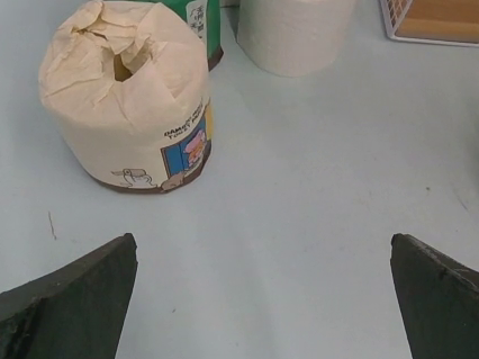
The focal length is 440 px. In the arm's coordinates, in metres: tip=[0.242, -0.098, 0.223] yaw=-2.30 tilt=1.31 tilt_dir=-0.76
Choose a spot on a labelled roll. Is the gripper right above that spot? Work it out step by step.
Labelled roll: at (124, 68)
Where the gripper would land: (234, 327)
Gap right in the picture: about -0.086 m
Gap up in the picture: about 0.163 m
Picture right, in the arm's axes = (cos(yaw), sin(yaw)) = (cos(-2.30), sin(-2.30)) = (-0.666, -0.746)
Picture up, in the arm's axes = (-sin(yaw), cos(yaw)) = (0.746, -0.666)
Move = gap right * picture right + gap up * picture up = -0.086 * (-0.666, -0.746) + 0.163 * (0.746, -0.666) = (0.179, -0.044) m
New position = tip + move = (0.242, -0.098) + (0.179, -0.044) = (0.421, -0.142) m
Length of the move = sqrt(0.179^2 + (-0.044)^2) = 0.184 m
Lined up (within 0.02 m)? 0.184 >= 0.02, so no
